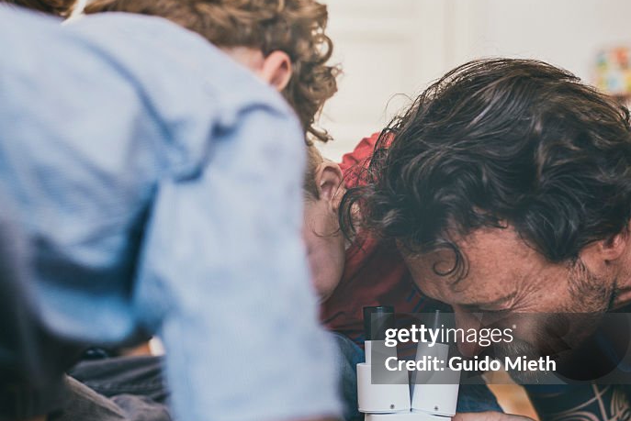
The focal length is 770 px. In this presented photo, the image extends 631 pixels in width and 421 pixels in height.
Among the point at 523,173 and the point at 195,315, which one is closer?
the point at 195,315

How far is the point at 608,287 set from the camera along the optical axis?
2.64 feet

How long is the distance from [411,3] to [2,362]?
79 cm

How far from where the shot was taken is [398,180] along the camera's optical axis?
0.77m

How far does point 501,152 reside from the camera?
0.75 meters

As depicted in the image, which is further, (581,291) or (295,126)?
(581,291)

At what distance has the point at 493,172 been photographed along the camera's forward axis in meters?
0.75

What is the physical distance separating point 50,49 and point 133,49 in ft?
0.14

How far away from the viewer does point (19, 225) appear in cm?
37

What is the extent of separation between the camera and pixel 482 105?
78 centimetres

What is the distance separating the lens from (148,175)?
396 millimetres

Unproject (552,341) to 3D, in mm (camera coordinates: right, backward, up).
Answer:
(240, -788, -133)

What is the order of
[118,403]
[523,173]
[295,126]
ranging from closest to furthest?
[295,126]
[523,173]
[118,403]

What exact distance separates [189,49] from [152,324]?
153 millimetres

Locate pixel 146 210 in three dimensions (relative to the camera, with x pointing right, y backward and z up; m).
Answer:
(-0.09, -0.40, 0.00)

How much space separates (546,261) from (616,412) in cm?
23

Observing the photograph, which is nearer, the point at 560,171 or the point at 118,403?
the point at 560,171

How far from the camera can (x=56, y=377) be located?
0.49 metres

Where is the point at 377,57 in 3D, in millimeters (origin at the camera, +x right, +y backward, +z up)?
(73, -940, 184)

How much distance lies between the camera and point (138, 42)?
420mm

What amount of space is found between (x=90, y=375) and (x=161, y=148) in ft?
2.32

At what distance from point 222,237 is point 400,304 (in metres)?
0.41

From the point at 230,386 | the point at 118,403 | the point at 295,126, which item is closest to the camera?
the point at 230,386
